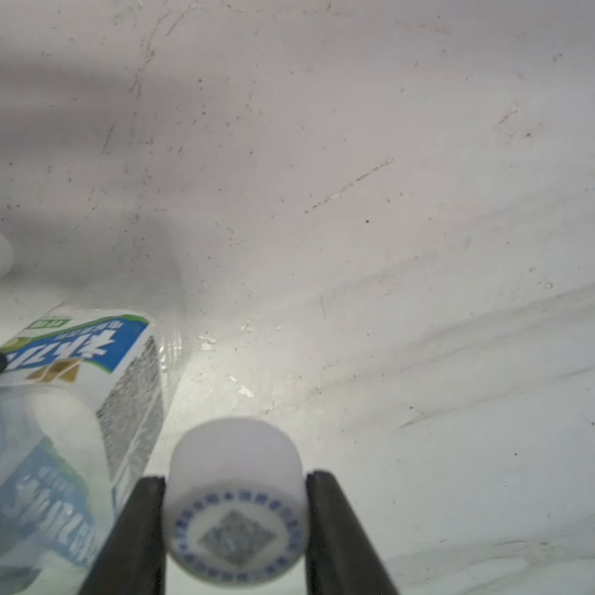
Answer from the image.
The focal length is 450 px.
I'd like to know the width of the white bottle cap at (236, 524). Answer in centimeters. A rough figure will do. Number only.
3

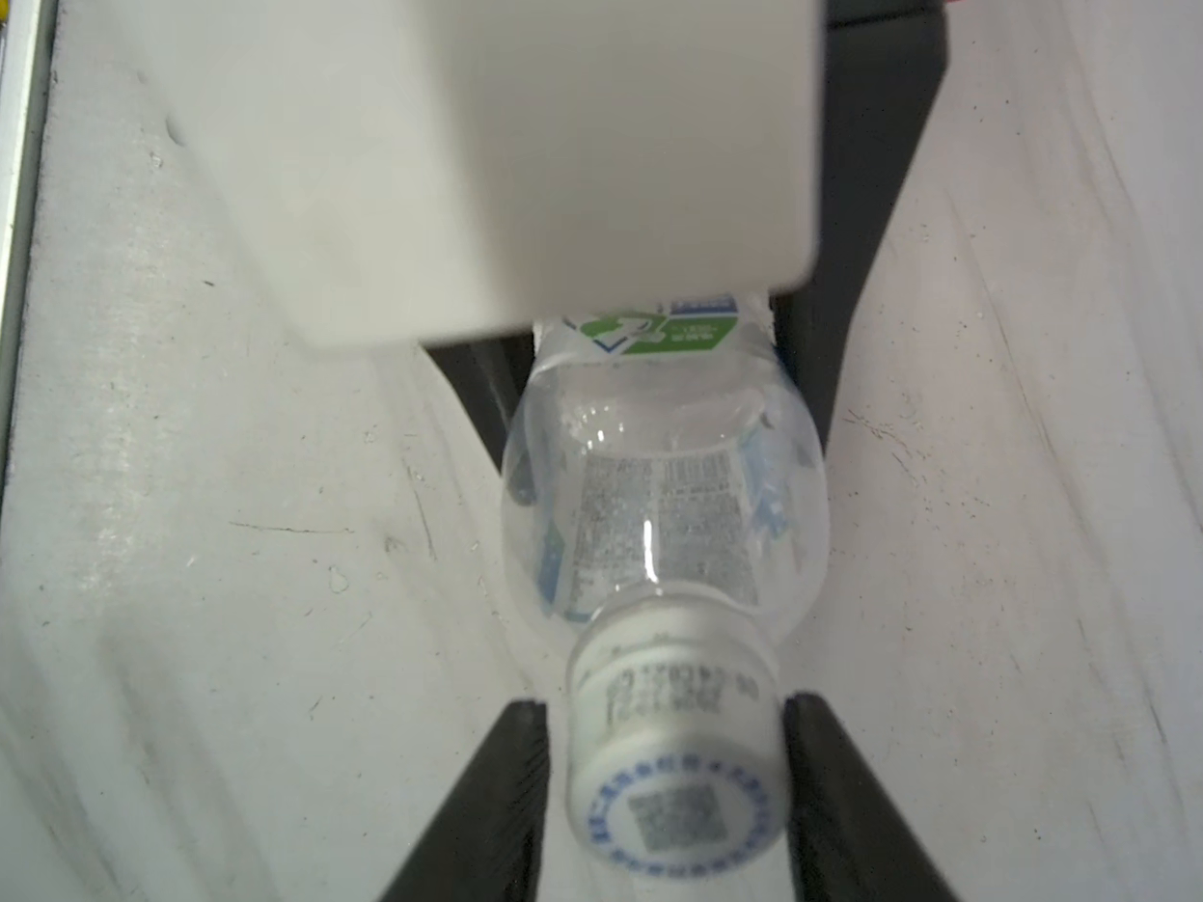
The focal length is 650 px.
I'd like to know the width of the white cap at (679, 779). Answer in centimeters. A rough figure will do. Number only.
3

